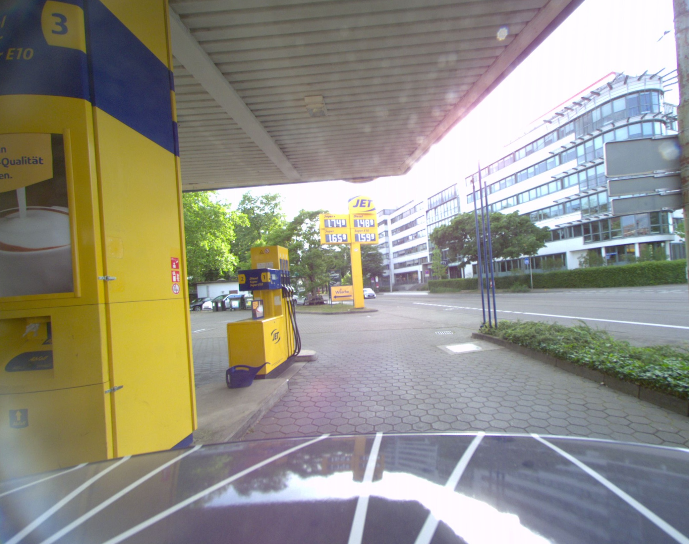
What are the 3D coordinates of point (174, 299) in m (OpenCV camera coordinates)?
(-1.44, 0.24, 2.81)

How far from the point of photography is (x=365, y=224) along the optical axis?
2124cm

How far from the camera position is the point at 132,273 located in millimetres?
2462

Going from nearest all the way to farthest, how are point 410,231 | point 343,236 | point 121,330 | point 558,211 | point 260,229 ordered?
point 121,330 → point 343,236 → point 558,211 → point 260,229 → point 410,231

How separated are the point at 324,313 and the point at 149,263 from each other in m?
17.4

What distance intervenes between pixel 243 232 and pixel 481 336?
62.2 meters

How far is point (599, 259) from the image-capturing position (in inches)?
1110

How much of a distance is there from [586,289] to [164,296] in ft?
104

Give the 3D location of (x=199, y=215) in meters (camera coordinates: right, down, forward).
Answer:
(-17.40, -6.88, 39.89)

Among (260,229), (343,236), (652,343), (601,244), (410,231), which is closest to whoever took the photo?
(652,343)

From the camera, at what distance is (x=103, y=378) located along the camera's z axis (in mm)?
2153

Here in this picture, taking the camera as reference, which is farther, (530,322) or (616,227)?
(616,227)

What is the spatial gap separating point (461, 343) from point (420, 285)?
174 ft

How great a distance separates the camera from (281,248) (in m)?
27.1

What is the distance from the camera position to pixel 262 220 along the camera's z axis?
59.8 metres

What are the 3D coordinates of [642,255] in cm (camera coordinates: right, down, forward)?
(2743, -151, 2457)

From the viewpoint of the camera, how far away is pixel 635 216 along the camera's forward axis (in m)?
5.60

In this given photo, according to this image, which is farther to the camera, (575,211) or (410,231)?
(410,231)

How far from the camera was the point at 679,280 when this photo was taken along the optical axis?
20.3 meters

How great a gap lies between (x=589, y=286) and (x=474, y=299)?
11.1m

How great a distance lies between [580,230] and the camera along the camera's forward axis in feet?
108

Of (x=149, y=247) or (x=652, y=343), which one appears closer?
(x=149, y=247)

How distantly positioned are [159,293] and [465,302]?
22382 mm
